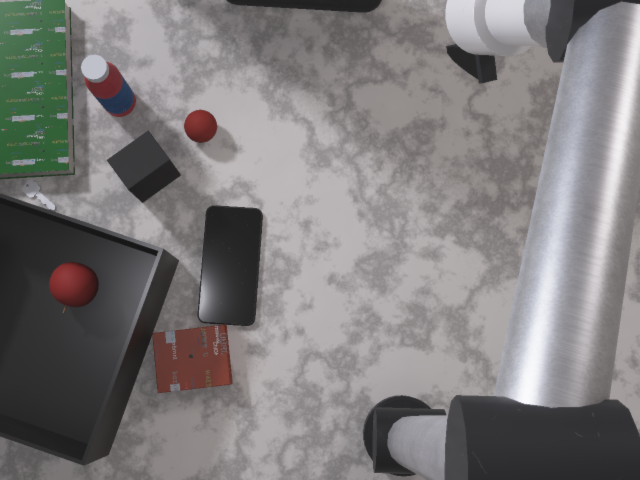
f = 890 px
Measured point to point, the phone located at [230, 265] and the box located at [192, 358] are 128 mm apart.
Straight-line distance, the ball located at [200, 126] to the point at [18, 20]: 283 mm.
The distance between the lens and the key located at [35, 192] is 1161 mm.
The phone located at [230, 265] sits 1144 mm from the camera.
